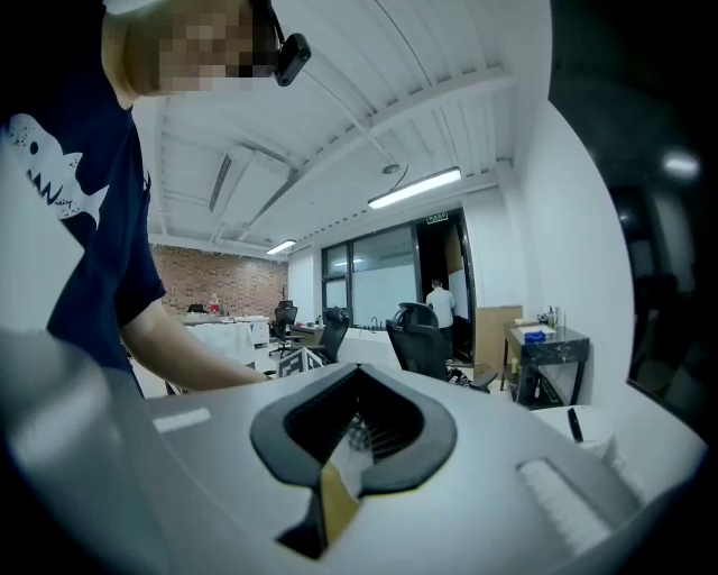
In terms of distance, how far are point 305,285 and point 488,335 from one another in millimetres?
4114

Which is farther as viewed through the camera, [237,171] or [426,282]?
[426,282]

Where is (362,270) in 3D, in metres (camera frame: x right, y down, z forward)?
(0.062, -0.272, 3.796)

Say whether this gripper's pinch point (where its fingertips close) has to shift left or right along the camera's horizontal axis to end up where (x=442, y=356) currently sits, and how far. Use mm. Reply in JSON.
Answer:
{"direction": "right", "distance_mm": 403}

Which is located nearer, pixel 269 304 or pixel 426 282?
pixel 426 282

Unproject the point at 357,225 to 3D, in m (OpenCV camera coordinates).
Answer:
(-0.059, -1.185, 3.422)

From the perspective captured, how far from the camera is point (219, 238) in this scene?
10.538ft

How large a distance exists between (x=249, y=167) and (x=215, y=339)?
67.53 inches

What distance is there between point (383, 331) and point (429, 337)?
8.525 feet

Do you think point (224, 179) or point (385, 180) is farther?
point (385, 180)

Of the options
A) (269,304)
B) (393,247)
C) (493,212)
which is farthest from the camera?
(269,304)

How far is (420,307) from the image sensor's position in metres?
0.896

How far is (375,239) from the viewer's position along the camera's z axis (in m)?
3.647

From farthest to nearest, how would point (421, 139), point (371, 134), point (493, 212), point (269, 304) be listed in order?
point (269, 304)
point (493, 212)
point (421, 139)
point (371, 134)

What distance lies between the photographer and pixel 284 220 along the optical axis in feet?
10.767

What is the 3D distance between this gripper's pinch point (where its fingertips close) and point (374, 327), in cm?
349.2

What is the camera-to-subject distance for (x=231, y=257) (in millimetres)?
3849

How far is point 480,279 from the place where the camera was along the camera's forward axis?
6.829ft

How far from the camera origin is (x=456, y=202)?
2353mm

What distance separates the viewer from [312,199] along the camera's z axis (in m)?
2.661

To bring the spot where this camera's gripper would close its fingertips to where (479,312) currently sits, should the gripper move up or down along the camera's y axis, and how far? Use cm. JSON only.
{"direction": "down", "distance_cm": 36.7}

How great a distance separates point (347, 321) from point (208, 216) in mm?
3161

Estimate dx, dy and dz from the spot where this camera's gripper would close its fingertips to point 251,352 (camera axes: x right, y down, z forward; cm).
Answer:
(-64.4, 36.8, 77.0)

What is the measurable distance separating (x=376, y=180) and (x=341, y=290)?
2.589 metres

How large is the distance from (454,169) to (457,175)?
3.86 inches

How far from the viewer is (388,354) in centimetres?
240.5

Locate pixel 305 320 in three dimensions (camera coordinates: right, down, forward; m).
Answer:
(-1.440, 1.018, 4.308)
